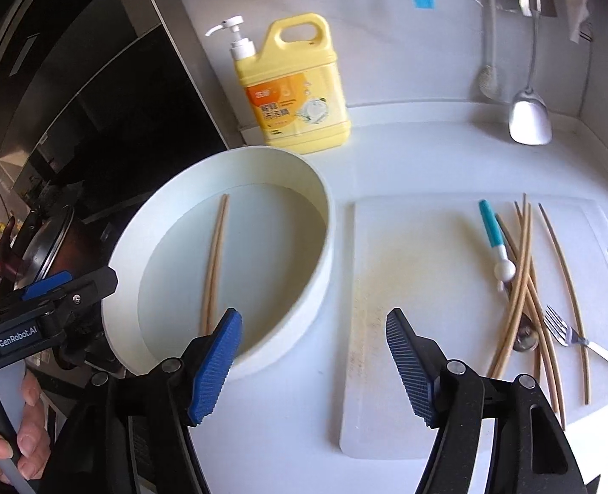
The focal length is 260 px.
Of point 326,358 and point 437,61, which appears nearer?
point 326,358

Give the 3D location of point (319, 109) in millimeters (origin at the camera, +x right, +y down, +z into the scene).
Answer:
(20, -197, 338)

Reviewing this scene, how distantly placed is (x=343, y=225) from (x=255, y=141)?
282 millimetres

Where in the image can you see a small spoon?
(526, 338)

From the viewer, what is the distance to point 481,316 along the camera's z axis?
0.188m

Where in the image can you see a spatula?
(530, 116)

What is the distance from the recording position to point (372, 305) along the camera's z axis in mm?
227

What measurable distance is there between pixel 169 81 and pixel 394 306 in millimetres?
424

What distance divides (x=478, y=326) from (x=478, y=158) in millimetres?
260

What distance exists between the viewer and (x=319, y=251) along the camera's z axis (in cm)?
26.3

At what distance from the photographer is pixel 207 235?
32.2 centimetres

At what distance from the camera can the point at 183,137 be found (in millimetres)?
387

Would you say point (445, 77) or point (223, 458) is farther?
point (445, 77)

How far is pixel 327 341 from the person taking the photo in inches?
8.96

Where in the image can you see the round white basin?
[326, 235]

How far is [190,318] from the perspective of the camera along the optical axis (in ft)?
0.840

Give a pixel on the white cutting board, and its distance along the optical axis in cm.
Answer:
(419, 269), 23.3 cm

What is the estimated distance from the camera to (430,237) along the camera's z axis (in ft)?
0.819

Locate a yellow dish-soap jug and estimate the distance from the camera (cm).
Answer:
(298,91), 31.3 cm

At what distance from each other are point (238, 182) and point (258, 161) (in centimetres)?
5.1

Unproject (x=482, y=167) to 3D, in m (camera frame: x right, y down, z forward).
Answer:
(0.253, -0.117, 0.299)

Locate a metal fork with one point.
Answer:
(568,333)

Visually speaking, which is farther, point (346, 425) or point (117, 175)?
point (117, 175)
